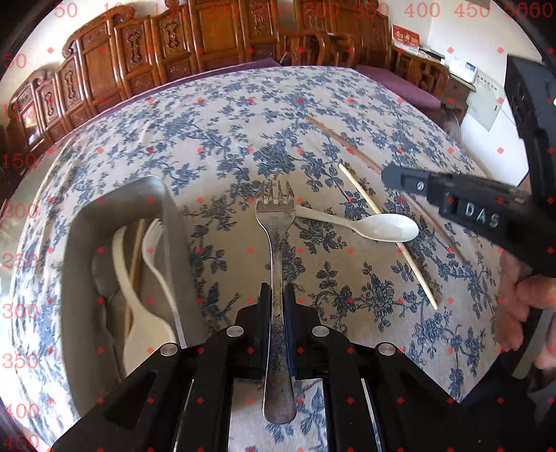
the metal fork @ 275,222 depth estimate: 14.8cm
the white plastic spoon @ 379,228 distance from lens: 19.3cm
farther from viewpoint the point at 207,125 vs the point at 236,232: the point at 207,125
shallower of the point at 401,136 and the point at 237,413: the point at 237,413
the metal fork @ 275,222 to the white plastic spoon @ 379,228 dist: 11.1cm
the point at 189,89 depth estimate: 42.4cm
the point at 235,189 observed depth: 22.7cm
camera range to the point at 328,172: 24.1cm
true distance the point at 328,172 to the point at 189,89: 45.9cm
